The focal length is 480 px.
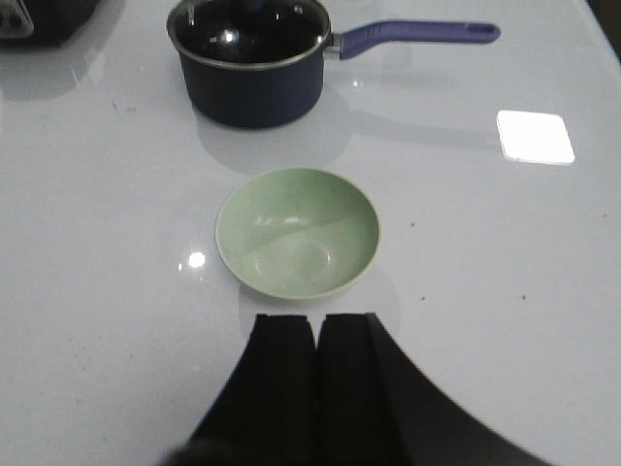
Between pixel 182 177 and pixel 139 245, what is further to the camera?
pixel 182 177

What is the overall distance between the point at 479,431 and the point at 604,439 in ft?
1.20

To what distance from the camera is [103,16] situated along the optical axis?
0.67m

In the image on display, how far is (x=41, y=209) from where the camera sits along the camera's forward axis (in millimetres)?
464

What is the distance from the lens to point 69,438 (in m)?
0.35

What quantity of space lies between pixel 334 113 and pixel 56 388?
1.294ft

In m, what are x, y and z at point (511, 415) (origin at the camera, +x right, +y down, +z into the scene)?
(0.155, 0.146, 0.366)

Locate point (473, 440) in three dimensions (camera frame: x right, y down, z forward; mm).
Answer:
(25, 33, 72)

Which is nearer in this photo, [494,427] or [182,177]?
[494,427]

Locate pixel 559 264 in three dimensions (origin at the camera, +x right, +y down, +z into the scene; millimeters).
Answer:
(235, 40, 449)

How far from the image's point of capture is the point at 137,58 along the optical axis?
615 millimetres

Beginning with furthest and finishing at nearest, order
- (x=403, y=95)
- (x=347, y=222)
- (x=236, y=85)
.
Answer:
(x=403, y=95)
(x=236, y=85)
(x=347, y=222)

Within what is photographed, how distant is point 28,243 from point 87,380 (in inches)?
5.89

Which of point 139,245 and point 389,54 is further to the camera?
point 389,54

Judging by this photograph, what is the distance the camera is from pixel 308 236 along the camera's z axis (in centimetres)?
46.0

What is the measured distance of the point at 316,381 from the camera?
0.304 ft

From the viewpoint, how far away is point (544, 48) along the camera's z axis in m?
0.67

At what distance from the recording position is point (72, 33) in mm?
622

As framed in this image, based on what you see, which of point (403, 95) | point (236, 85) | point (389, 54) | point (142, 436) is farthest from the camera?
point (389, 54)

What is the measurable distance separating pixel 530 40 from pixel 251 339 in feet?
2.36

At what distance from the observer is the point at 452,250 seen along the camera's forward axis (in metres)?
0.45

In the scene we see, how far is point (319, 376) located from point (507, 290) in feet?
1.25

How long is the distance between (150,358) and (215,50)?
340 mm
